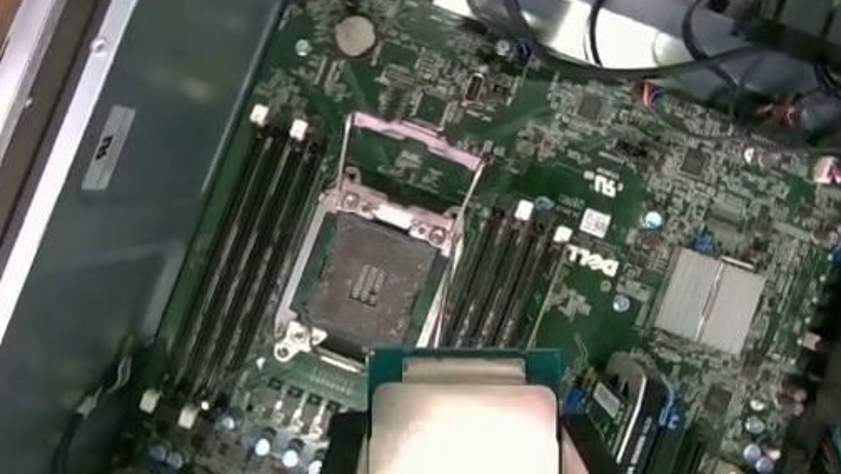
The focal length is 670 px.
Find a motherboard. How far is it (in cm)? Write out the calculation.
Pixel: (423, 191)
Edge pixels: (200, 233), (779, 445)
Span in the image = sqrt((779 - 200)**2 + (445 - 233)**2) = 617 px
Physical span ~ 30.4 cm
Depth = focal length * physical span / span in the image = 670 * 30.4 / 617 = 33.0 cm
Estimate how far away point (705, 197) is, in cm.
33.0
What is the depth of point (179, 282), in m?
0.331
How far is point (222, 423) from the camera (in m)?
0.321
